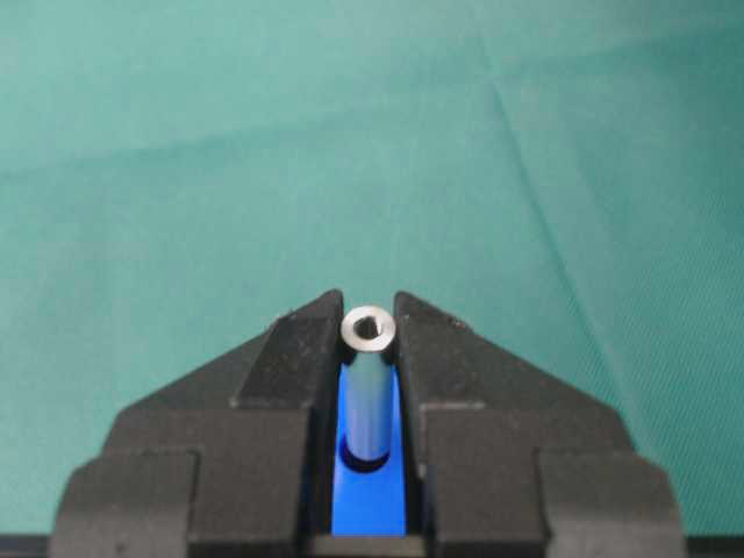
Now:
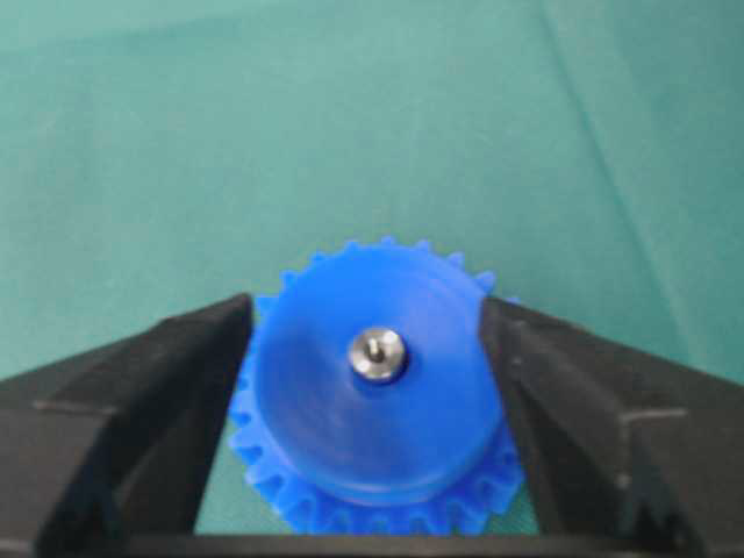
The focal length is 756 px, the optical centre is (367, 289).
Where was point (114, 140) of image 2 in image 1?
[123, 251]
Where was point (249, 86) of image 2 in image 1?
[245, 201]
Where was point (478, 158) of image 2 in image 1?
[451, 266]
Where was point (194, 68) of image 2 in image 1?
[196, 184]
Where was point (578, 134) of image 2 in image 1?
[540, 243]
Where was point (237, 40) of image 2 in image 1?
[235, 158]
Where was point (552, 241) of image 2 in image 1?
[518, 342]
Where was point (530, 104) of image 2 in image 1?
[497, 215]
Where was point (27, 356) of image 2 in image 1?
[43, 454]
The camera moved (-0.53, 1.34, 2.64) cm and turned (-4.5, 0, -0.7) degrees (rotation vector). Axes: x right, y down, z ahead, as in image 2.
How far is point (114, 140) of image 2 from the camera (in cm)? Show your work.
In image 1: (123, 251)
Lens distortion: small
Corrected for the turn = (123, 251) rotated by (4.5, 0, 0.7) degrees = (122, 188)
Shift in y = 188 - 140 = 48 px
Pixels from centre = 188 - 289 = -101 px
Depth = (focal length * move down - pixels from centre * move ahead) / shift = (756 * 1.34 - (-101) * 2.64) / 48 = (1013.04 - (-266.64)) / 48 = 1279.68 / 48 = 26.7 cm
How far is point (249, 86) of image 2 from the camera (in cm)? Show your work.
In image 1: (245, 201)
Lens distortion: small
Corrected for the turn = (245, 201) rotated by (4.5, 0, 0.7) degrees = (245, 139)
Shift in y = 139 - 86 = 53 px
Pixels from centre = 139 - 289 = -150 px
Depth = (focal length * move down - pixels from centre * move ahead) / shift = (756 * 1.34 - (-150) * 2.64) / 53 = (1013.04 - (-396)) / 53 = 1409.04 / 53 = 26.6 cm
